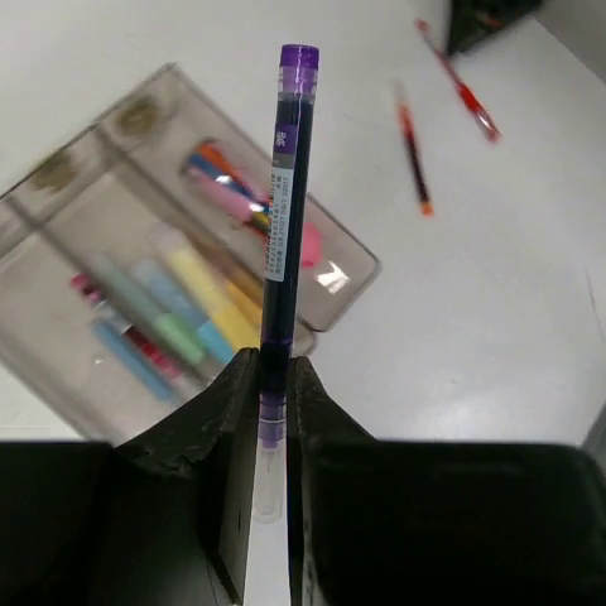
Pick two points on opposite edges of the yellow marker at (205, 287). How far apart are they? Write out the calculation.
Real size ≈ 2.4 cm
Edge pixels: (193, 297), (218, 277)
Apparent size = √((218 − 193)² + (297 − 277)²) = 32 px
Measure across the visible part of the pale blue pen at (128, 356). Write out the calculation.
Real size ≈ 8.6 cm
Edge pixels: (95, 320), (170, 402)
Apparent size = √((170 − 95)² + (402 − 320)²) = 111 px
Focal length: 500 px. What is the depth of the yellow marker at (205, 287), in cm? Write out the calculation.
Depth = focal length × real size ÷ apparent size = 500 × 2.4 ÷ 32 = 37.5 cm
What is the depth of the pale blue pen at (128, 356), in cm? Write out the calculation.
Depth = focal length × real size ÷ apparent size = 500 × 8.6 ÷ 111 = 38.7 cm
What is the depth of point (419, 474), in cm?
3.2
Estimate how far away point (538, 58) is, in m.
0.546
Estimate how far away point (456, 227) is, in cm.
47.8
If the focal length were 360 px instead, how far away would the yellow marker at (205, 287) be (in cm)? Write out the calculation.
Depth = focal length × real size ÷ apparent size = 360 × 2.4 ÷ 32 = 27.0 cm
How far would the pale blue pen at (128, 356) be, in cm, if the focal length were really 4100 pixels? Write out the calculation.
Depth = focal length × real size ÷ apparent size = 4100 × 8.6 ÷ 111 = 317.7 cm
